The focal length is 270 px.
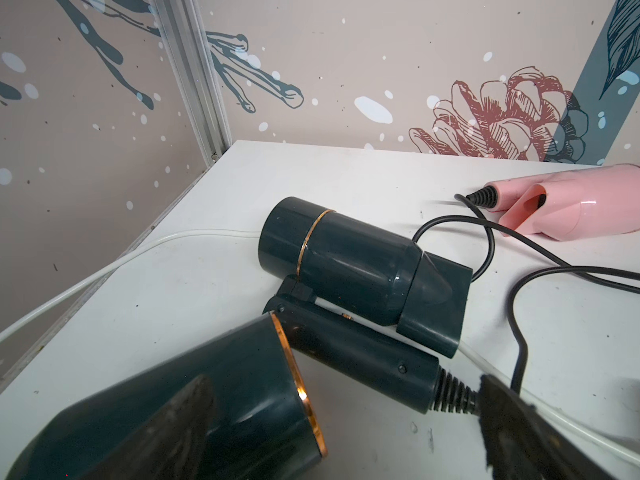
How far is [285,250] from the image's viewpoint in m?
0.205

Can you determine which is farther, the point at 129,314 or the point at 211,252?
the point at 211,252

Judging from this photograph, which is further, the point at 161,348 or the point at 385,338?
the point at 161,348

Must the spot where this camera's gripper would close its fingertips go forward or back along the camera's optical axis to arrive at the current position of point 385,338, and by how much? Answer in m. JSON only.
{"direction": "forward", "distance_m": 0.078}

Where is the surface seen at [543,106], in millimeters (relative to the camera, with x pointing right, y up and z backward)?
(329, 183, -364)

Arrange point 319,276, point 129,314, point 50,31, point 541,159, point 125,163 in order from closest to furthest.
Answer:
point 319,276
point 129,314
point 50,31
point 125,163
point 541,159

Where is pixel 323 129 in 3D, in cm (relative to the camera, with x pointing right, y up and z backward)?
(0.7, 17.4, -45.2)

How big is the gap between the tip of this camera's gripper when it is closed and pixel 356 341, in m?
0.079

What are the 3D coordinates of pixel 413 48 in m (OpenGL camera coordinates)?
(0.130, 0.248, -0.358)

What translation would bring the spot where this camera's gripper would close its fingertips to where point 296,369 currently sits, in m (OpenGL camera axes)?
(-0.019, -0.006, -0.028)

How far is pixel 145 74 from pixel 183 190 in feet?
0.503

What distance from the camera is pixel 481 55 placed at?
34.6cm

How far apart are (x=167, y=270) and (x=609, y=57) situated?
22.90 inches

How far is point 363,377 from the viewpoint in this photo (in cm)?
16.8

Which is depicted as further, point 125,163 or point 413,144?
point 413,144

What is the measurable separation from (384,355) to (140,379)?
127 millimetres

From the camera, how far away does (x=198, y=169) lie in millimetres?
481

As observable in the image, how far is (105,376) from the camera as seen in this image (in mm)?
205

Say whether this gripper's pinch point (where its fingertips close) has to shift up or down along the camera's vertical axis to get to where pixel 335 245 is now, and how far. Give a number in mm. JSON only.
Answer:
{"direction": "up", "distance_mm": 45}

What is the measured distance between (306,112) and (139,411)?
41.8cm

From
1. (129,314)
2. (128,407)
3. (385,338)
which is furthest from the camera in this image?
(129,314)

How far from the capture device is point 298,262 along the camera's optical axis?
201 mm

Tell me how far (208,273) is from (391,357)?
0.182 meters

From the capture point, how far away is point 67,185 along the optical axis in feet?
0.963

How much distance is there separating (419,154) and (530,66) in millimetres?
178

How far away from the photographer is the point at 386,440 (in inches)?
6.36

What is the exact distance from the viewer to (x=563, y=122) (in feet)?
1.213
